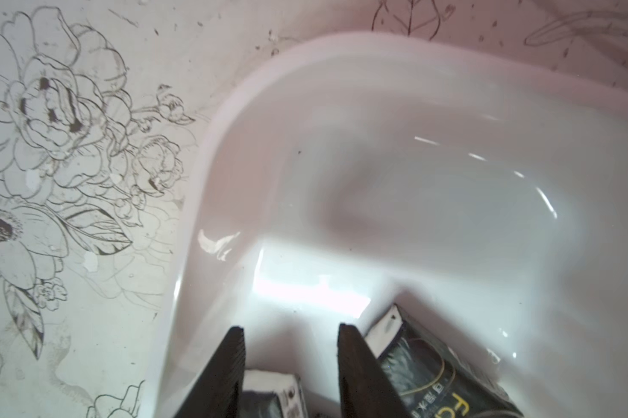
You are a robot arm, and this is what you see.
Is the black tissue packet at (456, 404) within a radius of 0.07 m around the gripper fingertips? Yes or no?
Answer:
No
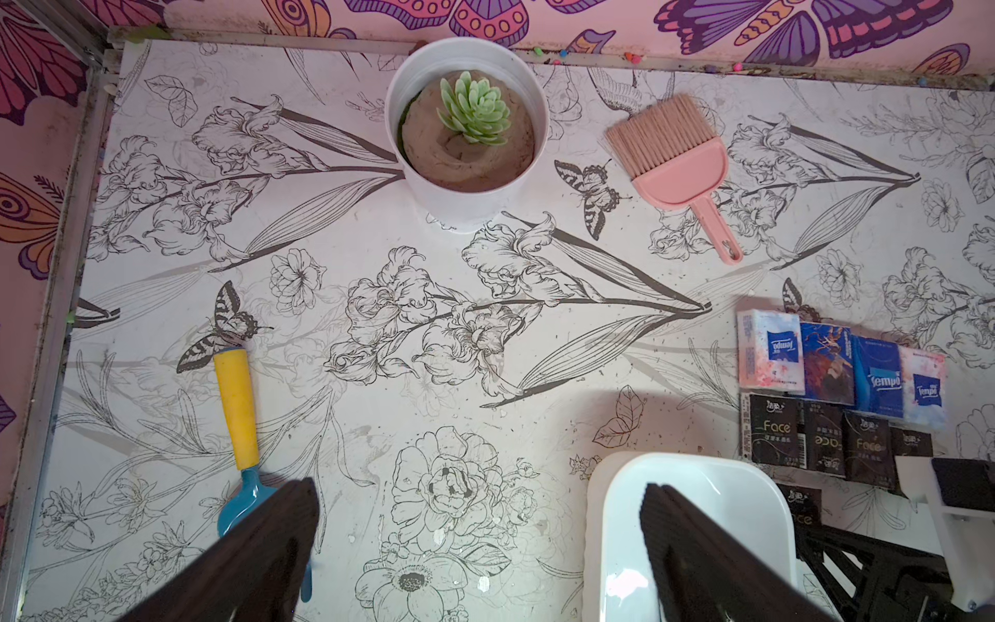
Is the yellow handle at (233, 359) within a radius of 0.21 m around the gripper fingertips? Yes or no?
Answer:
No
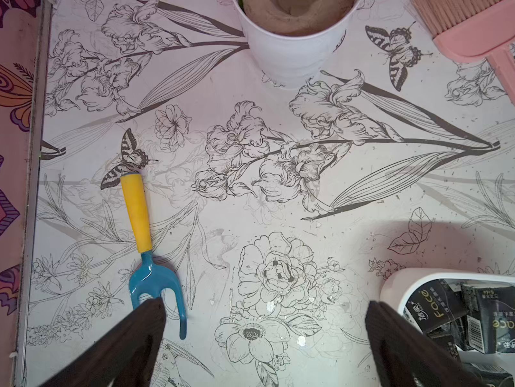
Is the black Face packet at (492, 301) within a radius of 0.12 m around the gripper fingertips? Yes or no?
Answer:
No
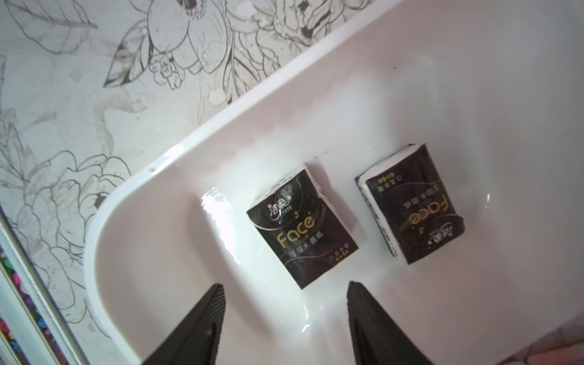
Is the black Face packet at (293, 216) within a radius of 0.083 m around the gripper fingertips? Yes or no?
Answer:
Yes
